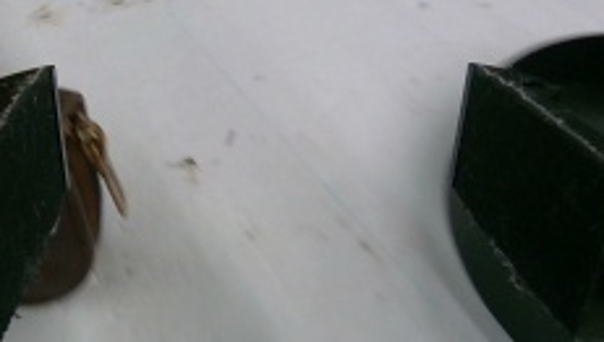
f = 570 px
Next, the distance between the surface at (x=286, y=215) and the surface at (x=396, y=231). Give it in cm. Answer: The distance is about 4.0 cm.
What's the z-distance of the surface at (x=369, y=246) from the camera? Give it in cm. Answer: 21.2 cm or so.
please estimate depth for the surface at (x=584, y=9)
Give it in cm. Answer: Somewhere near 31.1 cm.
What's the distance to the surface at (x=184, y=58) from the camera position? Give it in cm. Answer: I'd estimate 26.6 cm.
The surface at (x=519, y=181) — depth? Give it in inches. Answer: Its depth is about 4.0 in.
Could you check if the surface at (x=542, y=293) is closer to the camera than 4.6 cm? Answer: No.
